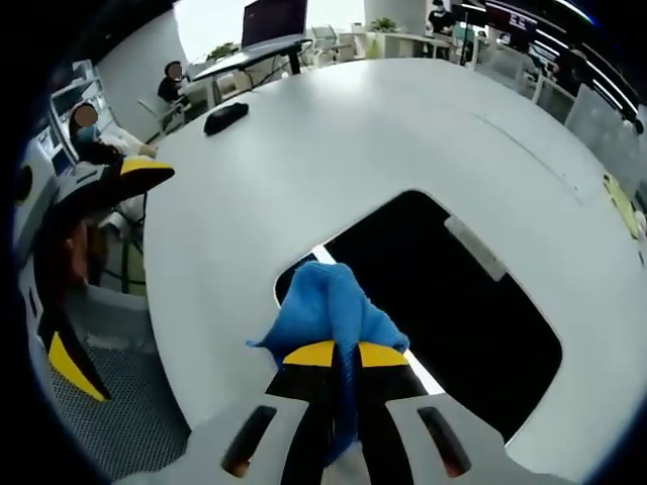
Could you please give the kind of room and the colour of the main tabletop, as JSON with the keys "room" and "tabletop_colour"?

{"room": "office", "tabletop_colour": "white"}

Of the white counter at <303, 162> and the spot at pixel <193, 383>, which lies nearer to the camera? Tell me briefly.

The spot at pixel <193, 383>.

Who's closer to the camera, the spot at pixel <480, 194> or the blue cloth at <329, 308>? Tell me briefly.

Going with the blue cloth at <329, 308>.

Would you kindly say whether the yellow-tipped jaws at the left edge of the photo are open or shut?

The jaws at the left edge are open.

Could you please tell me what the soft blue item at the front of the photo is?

It is a piece of cloth.

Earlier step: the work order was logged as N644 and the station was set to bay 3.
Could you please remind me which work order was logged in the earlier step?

Work order N644

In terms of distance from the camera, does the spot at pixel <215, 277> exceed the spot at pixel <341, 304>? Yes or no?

Yes

